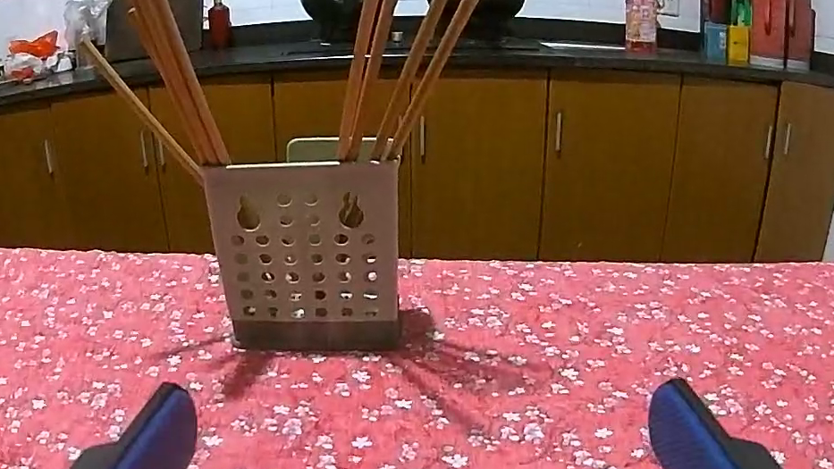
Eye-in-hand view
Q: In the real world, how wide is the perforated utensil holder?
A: 12.6 cm
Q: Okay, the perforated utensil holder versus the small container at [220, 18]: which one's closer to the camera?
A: The perforated utensil holder
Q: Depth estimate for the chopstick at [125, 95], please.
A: 31.7 cm
